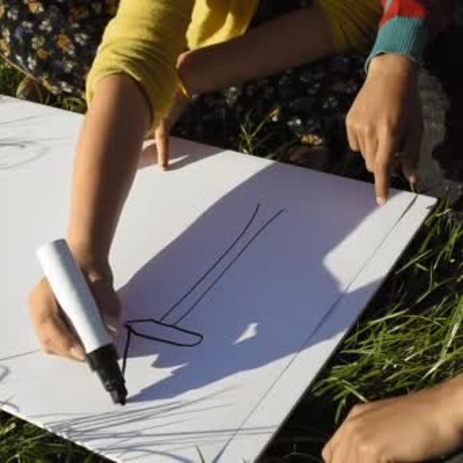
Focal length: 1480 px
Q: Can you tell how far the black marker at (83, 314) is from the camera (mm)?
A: 1123 mm
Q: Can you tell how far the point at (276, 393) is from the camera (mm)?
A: 1116 mm
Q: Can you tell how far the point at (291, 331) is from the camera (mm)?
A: 1164 mm
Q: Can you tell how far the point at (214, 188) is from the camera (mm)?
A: 1315 mm
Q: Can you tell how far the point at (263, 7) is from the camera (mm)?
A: 1453 mm
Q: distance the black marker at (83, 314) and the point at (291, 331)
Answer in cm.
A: 16.7 cm
